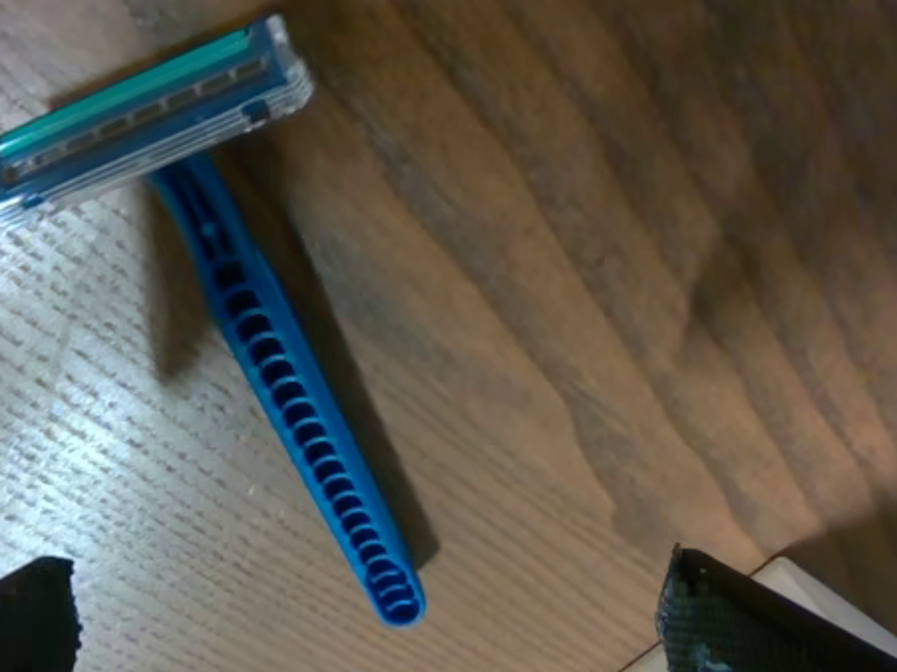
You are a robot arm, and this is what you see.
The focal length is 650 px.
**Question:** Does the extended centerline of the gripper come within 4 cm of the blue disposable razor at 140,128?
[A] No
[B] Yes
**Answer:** A

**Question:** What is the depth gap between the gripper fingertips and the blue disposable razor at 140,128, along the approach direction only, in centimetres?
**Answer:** 1.5 cm

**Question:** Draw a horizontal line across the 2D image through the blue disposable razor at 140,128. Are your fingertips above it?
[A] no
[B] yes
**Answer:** A

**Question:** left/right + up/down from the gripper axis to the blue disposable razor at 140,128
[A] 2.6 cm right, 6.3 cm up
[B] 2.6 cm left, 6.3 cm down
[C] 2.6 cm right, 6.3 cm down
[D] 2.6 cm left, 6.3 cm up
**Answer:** D

